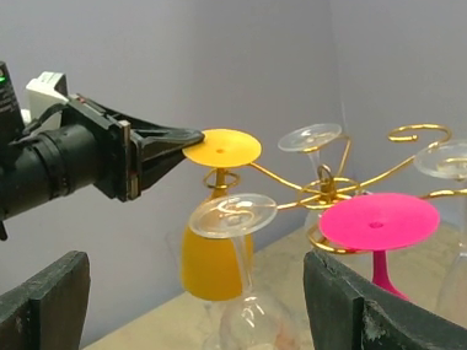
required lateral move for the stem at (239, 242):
right
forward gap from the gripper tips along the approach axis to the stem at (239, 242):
126 mm
